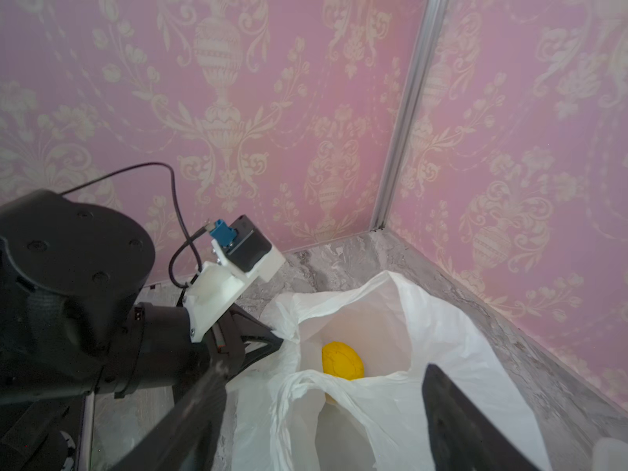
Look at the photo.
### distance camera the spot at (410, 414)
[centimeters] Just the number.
24.1

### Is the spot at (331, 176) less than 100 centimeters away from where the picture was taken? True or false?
true

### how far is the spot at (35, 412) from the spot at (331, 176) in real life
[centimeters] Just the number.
62.0

